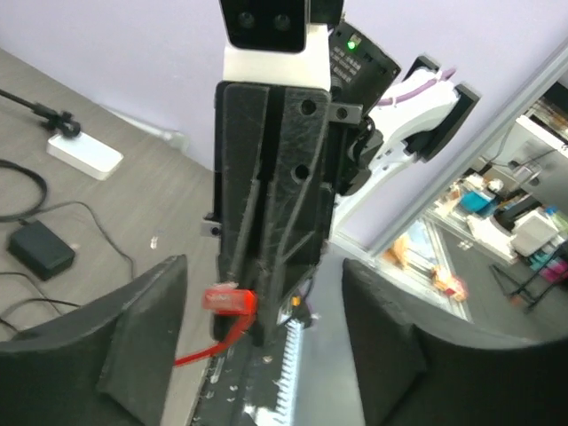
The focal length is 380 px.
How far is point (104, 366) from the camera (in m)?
0.075
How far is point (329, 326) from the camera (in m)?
0.694
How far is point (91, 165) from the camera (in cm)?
64.5
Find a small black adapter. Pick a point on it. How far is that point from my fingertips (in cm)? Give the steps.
Where the fingertips would meet: at (262, 261), depth ≈ 14.9 cm
Small black adapter: at (37, 248), depth ≈ 47.4 cm
Ahead = object depth - fingertip depth = 47.4 - 14.9 = 32.5 cm
Right of the fingertips ≈ -28.5 cm
Down from the fingertips ≈ 2.3 cm
Straight-line distance = sqrt(ahead^2 + right^2 + down^2) = sqrt(32.5^2 + (-28.5)^2 + 2.3^2) = 43.3 cm
